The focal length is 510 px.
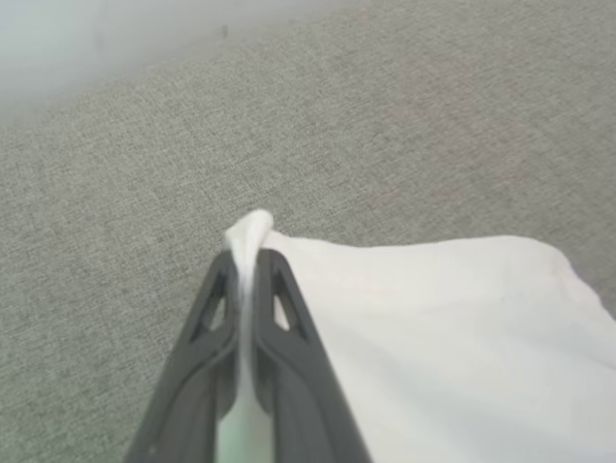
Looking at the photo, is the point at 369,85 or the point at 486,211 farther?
the point at 369,85

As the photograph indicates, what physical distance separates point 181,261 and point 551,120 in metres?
0.159

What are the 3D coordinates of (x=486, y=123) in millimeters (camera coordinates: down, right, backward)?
(-43, 70, -210)

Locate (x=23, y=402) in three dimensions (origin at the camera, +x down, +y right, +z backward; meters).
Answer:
(0.047, -0.077, -0.125)

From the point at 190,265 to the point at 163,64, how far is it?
0.111 meters

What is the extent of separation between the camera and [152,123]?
0.642 ft

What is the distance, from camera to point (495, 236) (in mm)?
175

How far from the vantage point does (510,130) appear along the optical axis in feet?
0.684

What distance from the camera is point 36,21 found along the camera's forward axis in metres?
0.277

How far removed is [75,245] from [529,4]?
0.825ft

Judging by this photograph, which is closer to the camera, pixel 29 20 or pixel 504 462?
pixel 504 462

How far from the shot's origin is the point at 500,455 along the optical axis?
5.63 inches

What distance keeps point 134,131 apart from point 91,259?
0.205 feet

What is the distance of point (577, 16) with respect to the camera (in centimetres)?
26.8

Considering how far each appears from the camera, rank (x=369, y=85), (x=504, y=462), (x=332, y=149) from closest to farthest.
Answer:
(x=504, y=462) < (x=332, y=149) < (x=369, y=85)

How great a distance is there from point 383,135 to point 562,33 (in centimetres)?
12.3

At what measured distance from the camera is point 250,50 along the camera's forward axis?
229mm

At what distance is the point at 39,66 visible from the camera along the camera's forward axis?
29.6 cm

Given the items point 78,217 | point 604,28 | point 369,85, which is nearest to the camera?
point 78,217

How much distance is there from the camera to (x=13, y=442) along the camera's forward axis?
4.66 inches

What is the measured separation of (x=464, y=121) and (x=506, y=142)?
0.058ft

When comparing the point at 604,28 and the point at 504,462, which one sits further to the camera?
the point at 604,28

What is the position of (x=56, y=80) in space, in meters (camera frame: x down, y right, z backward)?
(-0.100, -0.164, -0.310)
